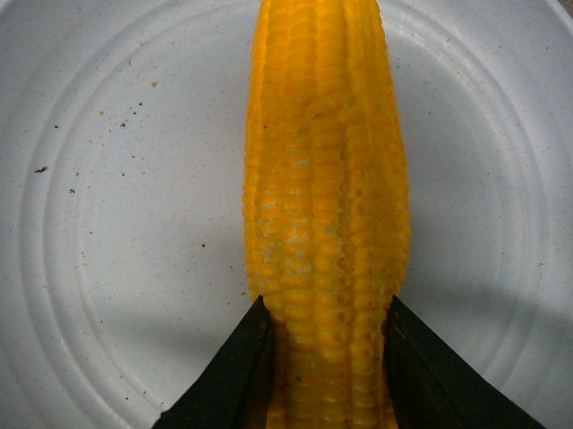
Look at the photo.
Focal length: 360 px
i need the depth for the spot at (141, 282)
Approx. 12.4 cm.
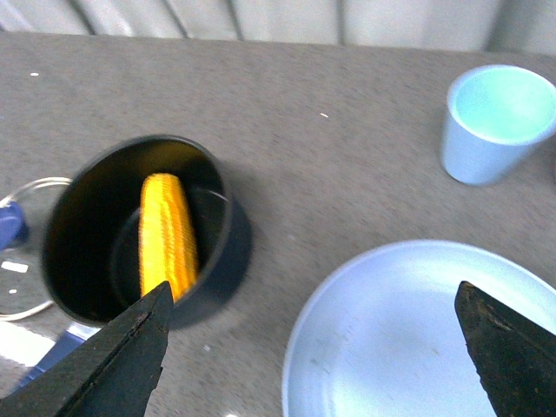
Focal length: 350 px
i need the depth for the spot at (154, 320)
Approx. 8.7 cm.
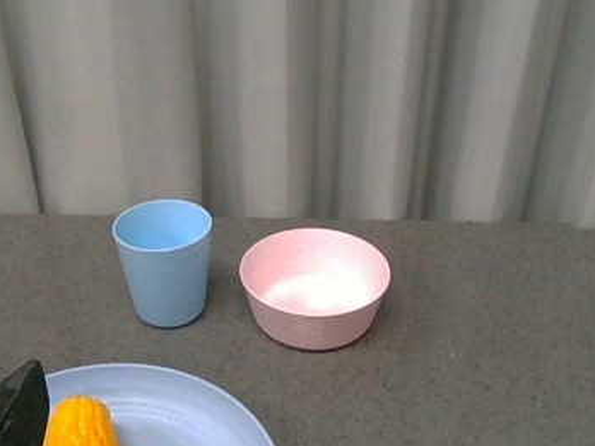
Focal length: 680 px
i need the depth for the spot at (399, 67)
Approx. 63.8 cm.
